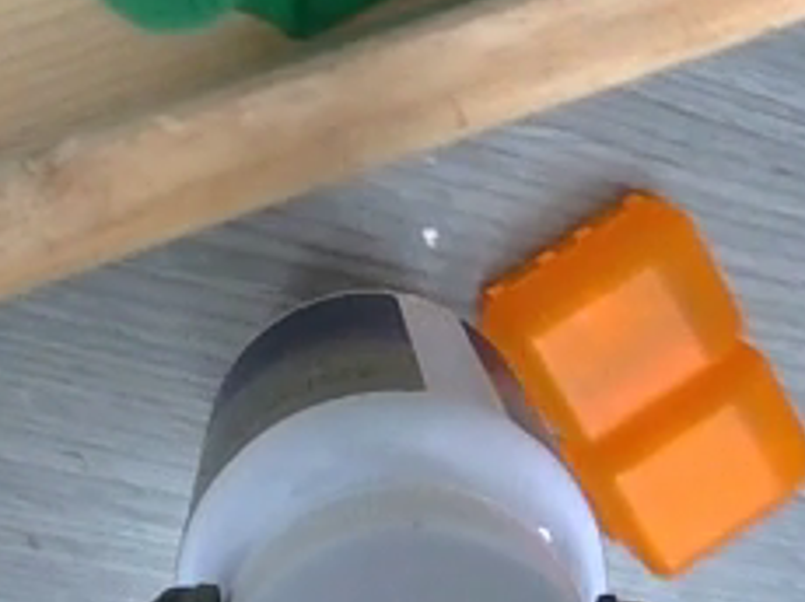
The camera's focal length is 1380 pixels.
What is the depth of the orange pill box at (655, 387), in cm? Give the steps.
Real size ≈ 5.8 cm
Edges: (566, 239), (742, 529)
Size in the image = sqrt((742 - 566)^2 + (529 - 239)^2) = 339 px
Distance from the camera = focal length * real size / size in the image = 1380 * 5.8 / 339 = 23.6 cm
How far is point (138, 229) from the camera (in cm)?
17.7
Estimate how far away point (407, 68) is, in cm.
17.7
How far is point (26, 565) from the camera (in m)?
0.241
